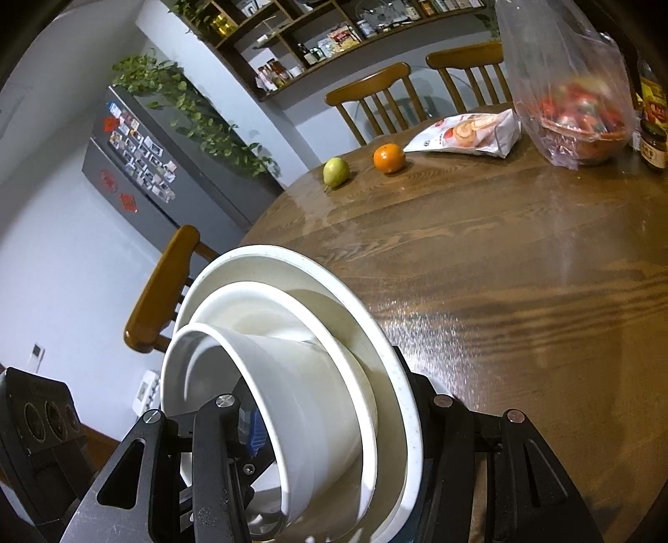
The distance from the camera to the shallower dish located at (x=358, y=376) is 7.6 centimeters.
The distance from the camera to the wide plate located at (x=393, y=376) is 6.4 centimeters.
The distance from the camera to the snack packet located at (x=467, y=133) is 31.4 centimeters.
The distance from the camera to the deep bowl located at (x=300, y=400) is 7.3 centimeters.
The distance from the camera to the point at (x=365, y=394) is 7.1 centimeters.
The distance from the camera to the point at (x=297, y=157) is 135.0 centimeters.
Looking through the camera, the point at (x=201, y=116) is about 101.2 centimeters away.
